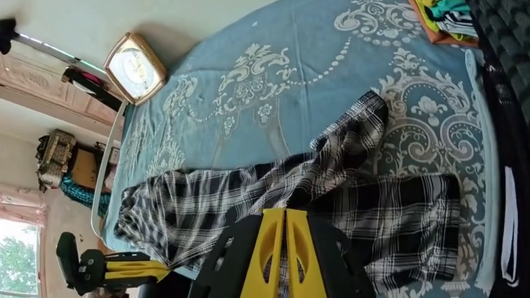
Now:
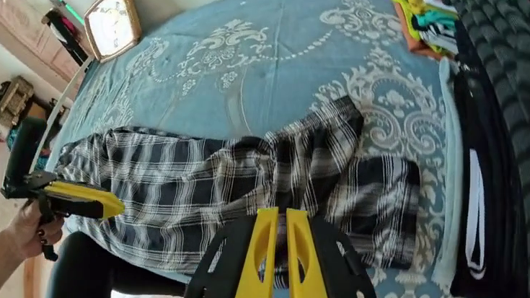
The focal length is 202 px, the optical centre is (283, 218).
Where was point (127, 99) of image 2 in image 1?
[174, 141]
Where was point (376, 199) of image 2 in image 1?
[419, 218]
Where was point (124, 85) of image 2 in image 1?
[167, 127]
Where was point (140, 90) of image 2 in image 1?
[184, 131]
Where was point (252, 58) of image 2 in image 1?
[281, 86]
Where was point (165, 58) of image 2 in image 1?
[198, 96]
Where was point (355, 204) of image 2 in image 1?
[401, 225]
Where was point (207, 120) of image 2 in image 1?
[256, 157]
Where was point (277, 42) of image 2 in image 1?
[301, 64]
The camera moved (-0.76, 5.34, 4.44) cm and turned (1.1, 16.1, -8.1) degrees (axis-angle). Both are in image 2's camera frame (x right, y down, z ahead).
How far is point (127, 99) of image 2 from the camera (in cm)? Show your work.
In image 1: (174, 141)
Lens distortion: too large to triangulate
Depth ≈ 47.7 cm
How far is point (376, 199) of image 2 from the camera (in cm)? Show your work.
In image 1: (419, 218)
Lens distortion: too large to triangulate
Depth ≈ 25.8 cm
